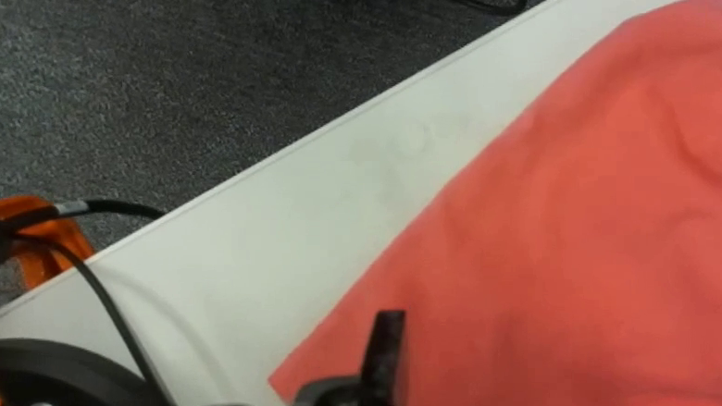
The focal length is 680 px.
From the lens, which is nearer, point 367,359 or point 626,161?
point 367,359

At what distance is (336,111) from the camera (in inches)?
40.29

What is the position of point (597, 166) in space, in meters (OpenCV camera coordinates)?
(0.089, -0.014, 0.248)

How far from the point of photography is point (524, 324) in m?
0.259

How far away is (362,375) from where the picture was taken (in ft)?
0.413

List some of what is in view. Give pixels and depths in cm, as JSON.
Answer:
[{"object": "T-shirt", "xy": [648, 215], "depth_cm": 24.4}]

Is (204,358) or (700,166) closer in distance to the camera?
(700,166)

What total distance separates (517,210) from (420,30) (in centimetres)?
76.9

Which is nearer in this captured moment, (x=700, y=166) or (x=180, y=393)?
(x=700, y=166)

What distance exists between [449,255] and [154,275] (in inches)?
4.87

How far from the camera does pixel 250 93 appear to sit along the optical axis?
40.82 inches

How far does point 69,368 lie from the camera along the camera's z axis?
0.955ft

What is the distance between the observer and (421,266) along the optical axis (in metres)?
0.266

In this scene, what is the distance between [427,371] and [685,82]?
14.7 centimetres

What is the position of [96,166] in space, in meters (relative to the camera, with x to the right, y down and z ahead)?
(-0.389, -0.053, 1.086)

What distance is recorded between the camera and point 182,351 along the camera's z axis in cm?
29.9

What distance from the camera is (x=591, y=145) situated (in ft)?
0.815

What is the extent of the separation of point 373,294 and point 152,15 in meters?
0.879
